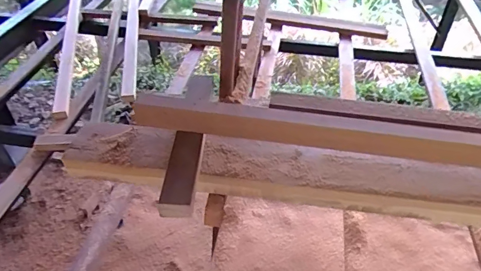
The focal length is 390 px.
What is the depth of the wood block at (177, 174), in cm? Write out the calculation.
Edges: (187, 132), (173, 217)
True span: about 20.1 cm
Span in pixels = sqrt((187 - 173)^2 + (217 - 132)^2) = 86 px
Distance = focal length * true span / span in pixels = 390 * 20.1 / 86 = 91.2 cm
